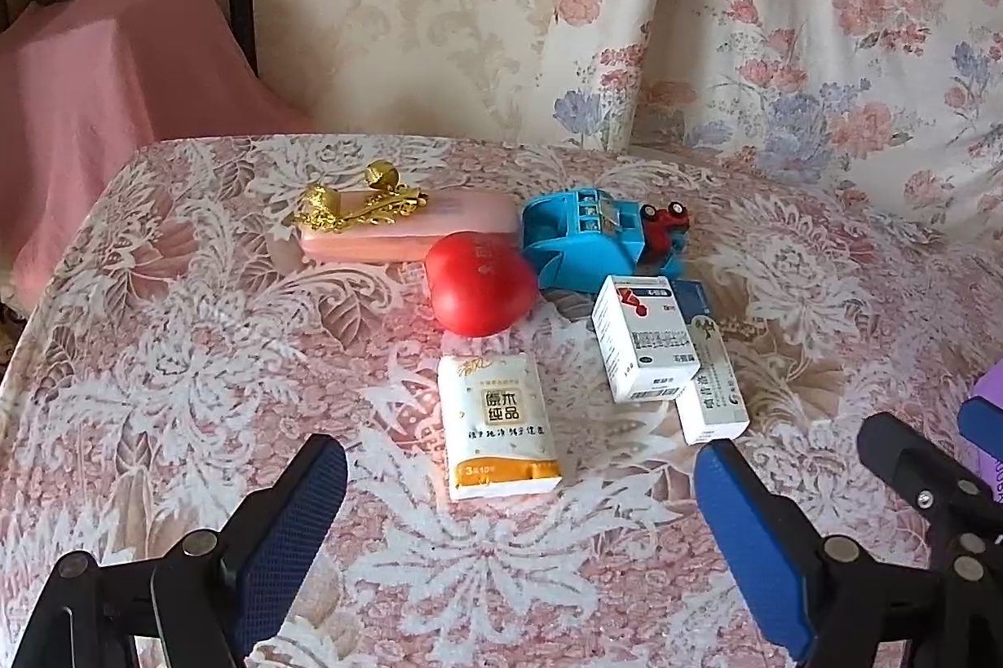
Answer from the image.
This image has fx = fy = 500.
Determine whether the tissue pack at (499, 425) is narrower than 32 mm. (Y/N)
N
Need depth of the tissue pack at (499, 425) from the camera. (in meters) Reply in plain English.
Along the camera's viewing axis, the tissue pack at (499, 425) is 0.238 m out.
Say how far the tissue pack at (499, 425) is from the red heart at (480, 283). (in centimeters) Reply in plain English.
The estimated distance from the red heart at (480, 283) to the tissue pack at (499, 425) is 7.8 cm.
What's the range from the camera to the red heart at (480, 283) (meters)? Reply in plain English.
Along the camera's viewing axis, the red heart at (480, 283) is 0.271 m out.
